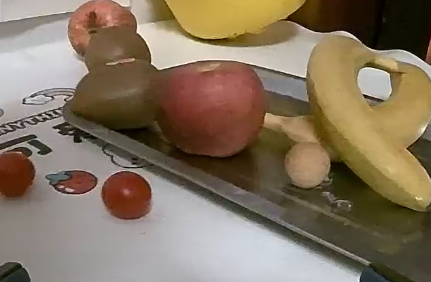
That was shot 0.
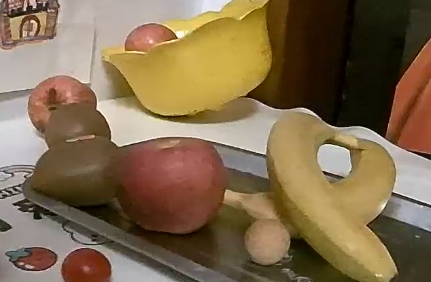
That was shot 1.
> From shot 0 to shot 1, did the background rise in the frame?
No.
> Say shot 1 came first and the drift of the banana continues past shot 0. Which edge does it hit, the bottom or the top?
The top.
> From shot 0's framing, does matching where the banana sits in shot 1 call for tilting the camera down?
No.
